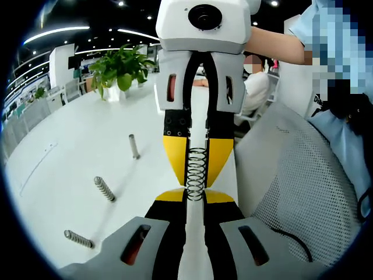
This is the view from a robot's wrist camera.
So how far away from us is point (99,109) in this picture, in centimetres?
46.7 centimetres
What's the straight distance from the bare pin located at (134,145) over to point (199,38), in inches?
8.7 inches
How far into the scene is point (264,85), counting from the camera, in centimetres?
81.8 centimetres
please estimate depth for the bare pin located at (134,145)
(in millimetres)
233 millimetres
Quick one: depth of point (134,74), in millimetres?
537 millimetres
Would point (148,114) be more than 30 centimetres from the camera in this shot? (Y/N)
Y
